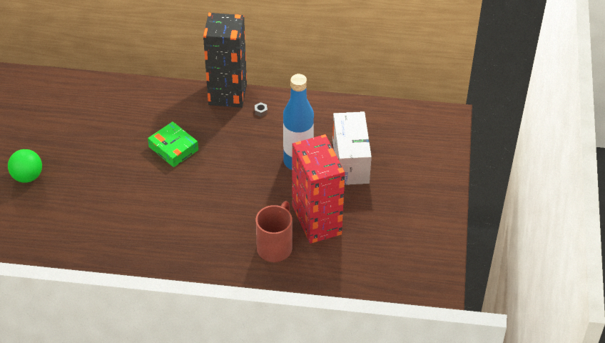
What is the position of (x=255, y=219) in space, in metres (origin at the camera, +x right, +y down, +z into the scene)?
(-0.092, 0.094, 2.365)

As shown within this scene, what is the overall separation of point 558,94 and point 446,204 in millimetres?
430

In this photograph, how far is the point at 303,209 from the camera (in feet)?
7.55

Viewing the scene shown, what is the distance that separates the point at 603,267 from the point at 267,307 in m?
1.88

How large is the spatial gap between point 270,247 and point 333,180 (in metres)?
0.18

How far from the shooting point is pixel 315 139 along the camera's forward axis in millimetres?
2253

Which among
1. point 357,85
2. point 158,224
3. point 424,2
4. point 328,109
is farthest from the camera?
point 357,85

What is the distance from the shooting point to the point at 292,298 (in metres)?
1.60

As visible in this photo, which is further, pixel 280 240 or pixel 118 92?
pixel 118 92

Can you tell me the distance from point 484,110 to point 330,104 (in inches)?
46.91

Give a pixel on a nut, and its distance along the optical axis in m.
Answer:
(260,112), 2.536 m

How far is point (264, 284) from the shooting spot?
226.5 centimetres

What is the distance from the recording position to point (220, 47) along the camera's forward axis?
95.87 inches

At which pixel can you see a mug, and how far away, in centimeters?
[274,232], 223.4 centimeters

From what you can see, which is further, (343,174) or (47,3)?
(47,3)

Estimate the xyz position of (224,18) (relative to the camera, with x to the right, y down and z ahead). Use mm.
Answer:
(-159, -311, 2451)

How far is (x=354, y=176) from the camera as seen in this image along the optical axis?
2.41 m

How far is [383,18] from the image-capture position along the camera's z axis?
281.5 cm

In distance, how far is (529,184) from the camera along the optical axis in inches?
92.70
